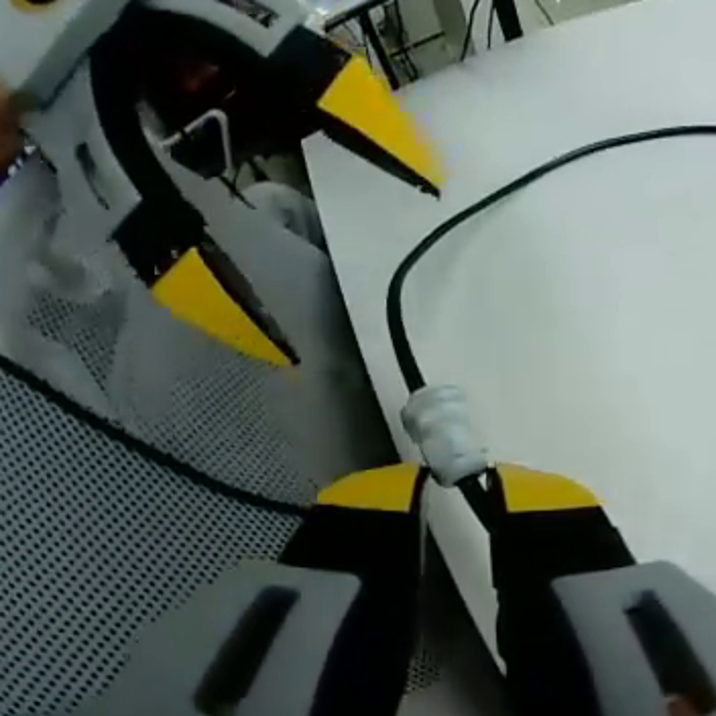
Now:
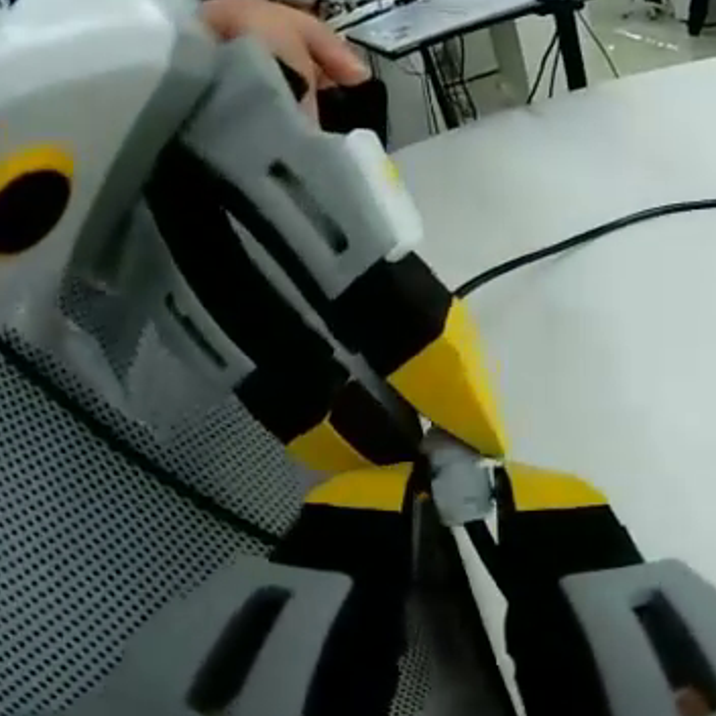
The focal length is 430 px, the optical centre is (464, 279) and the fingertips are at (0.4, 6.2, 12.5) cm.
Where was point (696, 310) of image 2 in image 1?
[646, 238]
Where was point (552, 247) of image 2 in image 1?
[496, 193]
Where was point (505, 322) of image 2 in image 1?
[455, 275]
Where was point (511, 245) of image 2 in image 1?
[457, 198]
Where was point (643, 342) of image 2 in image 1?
[593, 274]
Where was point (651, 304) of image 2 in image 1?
[599, 236]
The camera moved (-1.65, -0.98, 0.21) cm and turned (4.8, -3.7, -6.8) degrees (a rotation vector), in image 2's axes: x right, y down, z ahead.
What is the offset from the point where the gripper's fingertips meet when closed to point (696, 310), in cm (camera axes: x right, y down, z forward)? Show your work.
Same point in image 1: (646, 238)
Lens distortion: too large to triangulate
Estimated depth ≈ 25.1 cm
Right of the camera ≈ 15.1 cm
Down from the camera ≈ 2.0 cm
From the fingertips = (right, down, depth) − fingertips = (15.1, 2.0, 25.1) − (0.4, 6.2, 12.5) = (14.7, -4.2, 12.6) cm
Would the fingertips close on that exact spot? no
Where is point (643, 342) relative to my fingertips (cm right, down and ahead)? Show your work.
Same point in image 1: (593, 274)
Lens distortion: too large to triangulate
Estimated depth ≈ 24.5 cm
Right of the camera ≈ 11.0 cm
Down from the camera ≈ 3.9 cm
From the fingertips = (right, down, depth) − fingertips = (11.0, 3.9, 24.5) − (0.4, 6.2, 12.5) = (10.6, -2.3, 12.0) cm
Would the fingertips close on that exact spot? no
